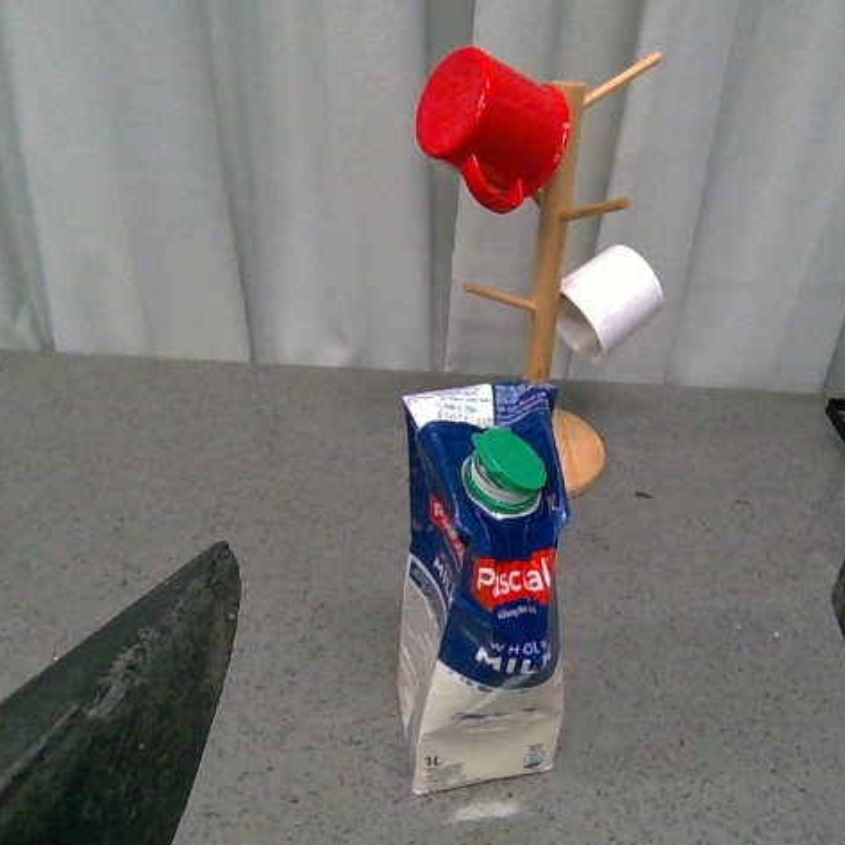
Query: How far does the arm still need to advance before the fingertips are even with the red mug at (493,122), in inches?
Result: About 14.1 in, forward only.
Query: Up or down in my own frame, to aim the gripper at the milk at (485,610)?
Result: Shift down.
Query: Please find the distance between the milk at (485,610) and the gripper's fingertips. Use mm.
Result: Something like 173 mm.
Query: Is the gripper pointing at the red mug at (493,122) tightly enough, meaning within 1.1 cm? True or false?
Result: False
